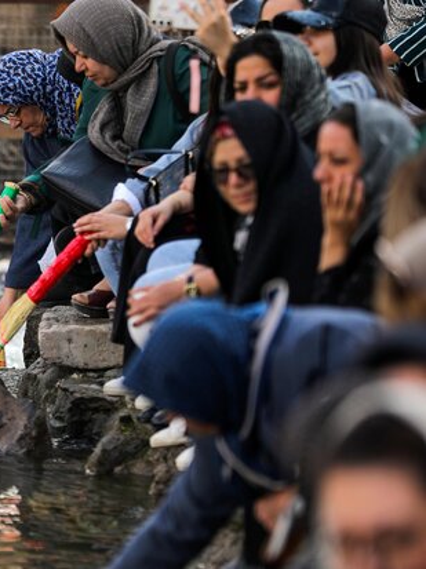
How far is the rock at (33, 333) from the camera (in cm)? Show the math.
Edges: (37, 307), (29, 366)
Real size ≈ 26.0 cm
Size in pixels = √((37 − 29)² + (366 − 307)²) = 60 px
Focal length ≈ 2770 px
Depth = focal length × real size ÷ size in pixels = 2770 × 26.0 ÷ 60 = 1200.3 cm
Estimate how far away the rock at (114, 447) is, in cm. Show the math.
Edges: (130, 411), (91, 475)
Real size ≈ 25.7 cm
Size in pixels = √((130 − 91)² + (475 − 411)²) = 75 px
Depth = focal length × real size ÷ size in pixels = 2770 × 25.7 ÷ 75 = 949.2 cm
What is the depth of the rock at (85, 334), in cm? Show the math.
Edges: (37, 329), (122, 349)
Real size ≈ 33.3 cm
Size in pixels = √((122 − 37)² + (349 − 329)²) = 87 px
Depth = focal length × real size ÷ size in pixels = 2770 × 33.3 ÷ 87 = 1060.2 cm
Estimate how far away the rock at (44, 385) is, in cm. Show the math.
Edges: (54, 363), (34, 403)
Real size ≈ 17.6 cm
Size in pixels = √((54 − 34)² + (403 − 363)²) = 45 px
Depth = focal length × real size ÷ size in pixels = 2770 × 17.6 ÷ 45 = 1083.4 cm
